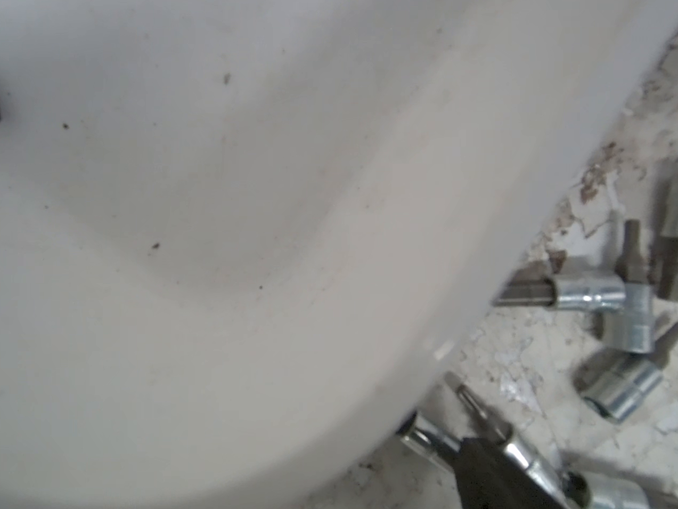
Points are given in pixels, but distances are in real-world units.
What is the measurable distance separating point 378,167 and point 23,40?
108 millimetres

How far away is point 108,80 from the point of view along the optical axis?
0.094 meters

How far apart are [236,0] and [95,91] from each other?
0.047m

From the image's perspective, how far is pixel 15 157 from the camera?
9.2 centimetres

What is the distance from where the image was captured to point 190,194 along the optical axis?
100mm

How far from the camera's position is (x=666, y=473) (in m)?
0.121

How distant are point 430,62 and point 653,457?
0.422 feet

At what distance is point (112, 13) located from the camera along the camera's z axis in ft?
0.306

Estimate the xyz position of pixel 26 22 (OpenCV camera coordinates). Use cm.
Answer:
(-8.9, -6.2, 9.1)

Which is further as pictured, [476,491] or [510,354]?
[510,354]

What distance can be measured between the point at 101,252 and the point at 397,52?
4.01 inches

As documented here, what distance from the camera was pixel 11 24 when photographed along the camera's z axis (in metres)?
0.090

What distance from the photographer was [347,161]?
0.346 ft

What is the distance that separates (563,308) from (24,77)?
16.4 cm

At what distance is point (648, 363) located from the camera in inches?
4.37

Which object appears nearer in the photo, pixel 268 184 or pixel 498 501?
pixel 498 501

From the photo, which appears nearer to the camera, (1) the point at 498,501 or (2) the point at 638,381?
(1) the point at 498,501

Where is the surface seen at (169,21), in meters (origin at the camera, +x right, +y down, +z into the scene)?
(-0.048, -0.062, 0.095)

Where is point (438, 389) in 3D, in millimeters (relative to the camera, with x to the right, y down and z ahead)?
(28, 37, 111)

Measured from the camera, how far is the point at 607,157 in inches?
4.55
